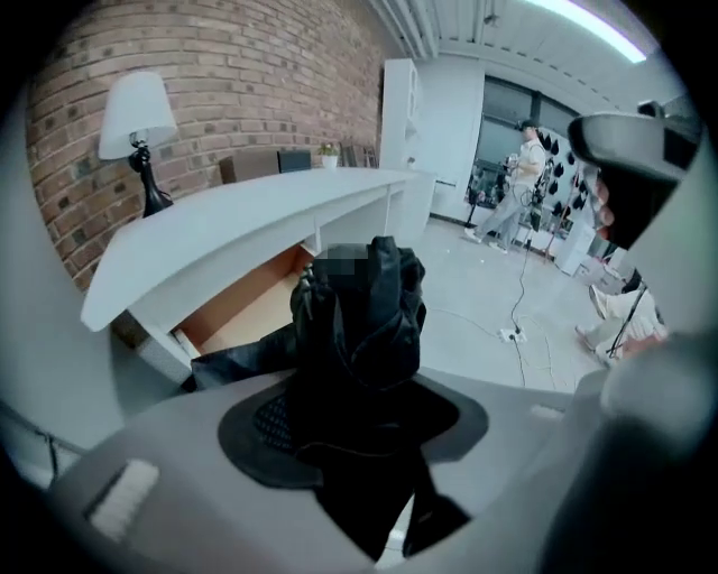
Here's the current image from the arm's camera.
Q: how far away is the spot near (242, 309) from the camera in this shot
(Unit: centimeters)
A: 32.1 cm
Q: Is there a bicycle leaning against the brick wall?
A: No, there isn't.
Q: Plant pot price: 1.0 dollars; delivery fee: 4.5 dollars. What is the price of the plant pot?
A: The plant pot costs 1.0 dollars.
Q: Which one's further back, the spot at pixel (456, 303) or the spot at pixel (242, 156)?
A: the spot at pixel (456, 303)
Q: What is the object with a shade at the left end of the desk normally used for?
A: It is a lamp, which is used to light up a room or desk.
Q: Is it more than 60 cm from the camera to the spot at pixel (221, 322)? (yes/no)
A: no
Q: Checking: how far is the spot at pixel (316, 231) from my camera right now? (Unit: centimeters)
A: 34.1 cm
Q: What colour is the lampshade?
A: The lampshade is white.
